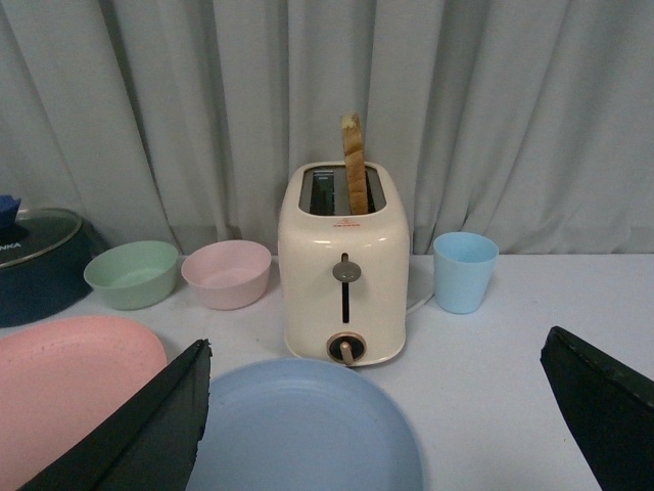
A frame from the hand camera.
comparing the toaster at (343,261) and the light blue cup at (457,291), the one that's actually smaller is the light blue cup.
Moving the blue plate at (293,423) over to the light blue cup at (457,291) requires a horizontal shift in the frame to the right.
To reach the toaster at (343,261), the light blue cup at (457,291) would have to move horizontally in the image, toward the left.
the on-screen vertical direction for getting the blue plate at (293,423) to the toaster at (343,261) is up
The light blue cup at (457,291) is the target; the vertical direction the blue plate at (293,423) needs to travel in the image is up.
